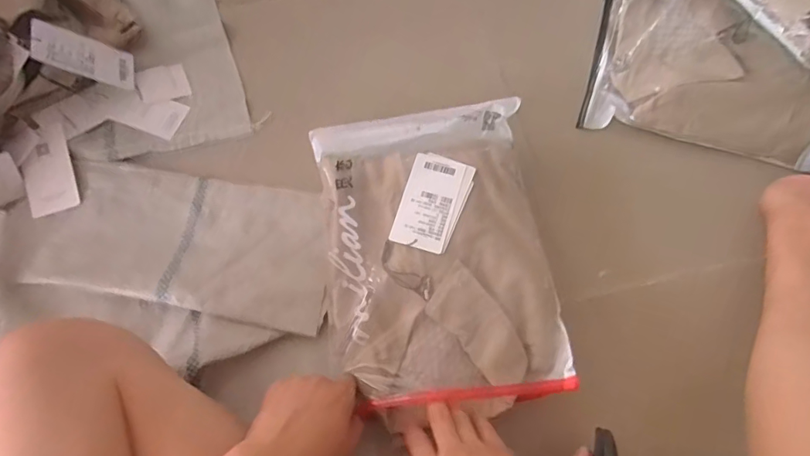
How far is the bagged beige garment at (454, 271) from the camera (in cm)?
59.0
